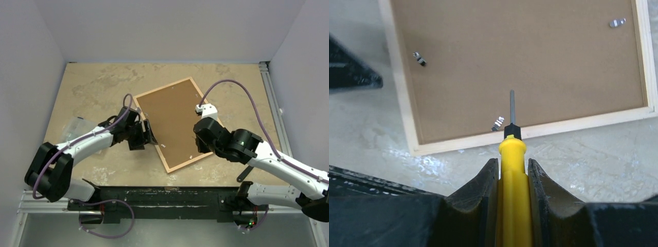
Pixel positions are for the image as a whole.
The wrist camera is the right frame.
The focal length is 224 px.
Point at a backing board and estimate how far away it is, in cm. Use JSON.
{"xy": [522, 57], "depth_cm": 29.3}
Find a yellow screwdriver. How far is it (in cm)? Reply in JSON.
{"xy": [512, 149], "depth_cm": 13.6}
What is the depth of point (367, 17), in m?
0.300
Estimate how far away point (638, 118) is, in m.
0.297
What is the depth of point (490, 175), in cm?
10.8
